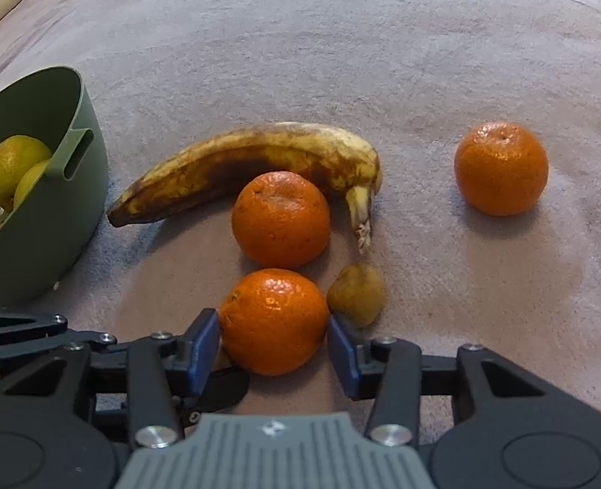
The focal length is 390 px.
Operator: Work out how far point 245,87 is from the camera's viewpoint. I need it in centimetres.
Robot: 28.6 centimetres
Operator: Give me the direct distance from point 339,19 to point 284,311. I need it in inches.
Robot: 11.1 inches
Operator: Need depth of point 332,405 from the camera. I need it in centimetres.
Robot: 16.2 centimetres
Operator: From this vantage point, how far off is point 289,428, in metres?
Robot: 0.057 metres
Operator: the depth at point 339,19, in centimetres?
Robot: 31.2 centimetres
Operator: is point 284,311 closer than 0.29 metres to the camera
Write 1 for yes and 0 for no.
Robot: 1
